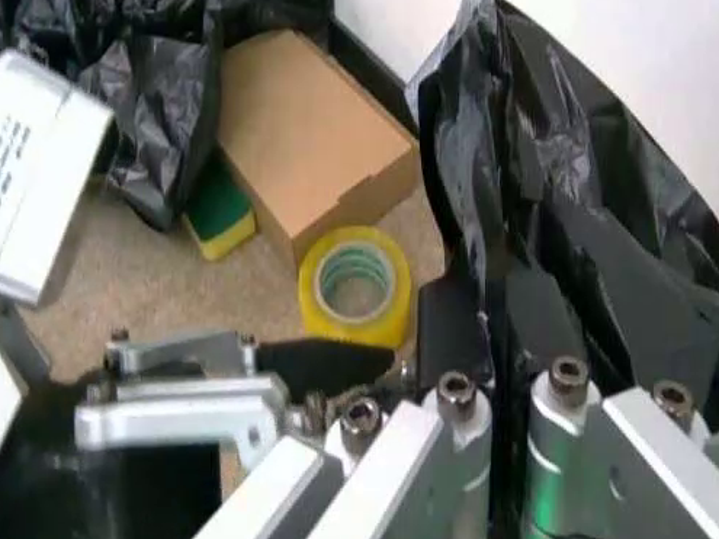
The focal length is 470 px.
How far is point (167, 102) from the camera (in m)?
0.53
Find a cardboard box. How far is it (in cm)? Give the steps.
Location: (321, 160)
Endpoints: (253, 40), (359, 223)
Size in pixels = √((359 − 253)² + (223 − 40)²) = 211 px
Actual size ≈ 27.3 cm
Depth = focal length × actual size / size in pixels = 470 × 27.3 / 211 = 60.8 cm
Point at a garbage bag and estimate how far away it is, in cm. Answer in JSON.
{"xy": [546, 179], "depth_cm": 14.3}
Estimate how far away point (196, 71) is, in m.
0.53
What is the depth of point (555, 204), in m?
0.14
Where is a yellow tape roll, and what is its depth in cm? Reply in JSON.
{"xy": [350, 252], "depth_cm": 53.0}
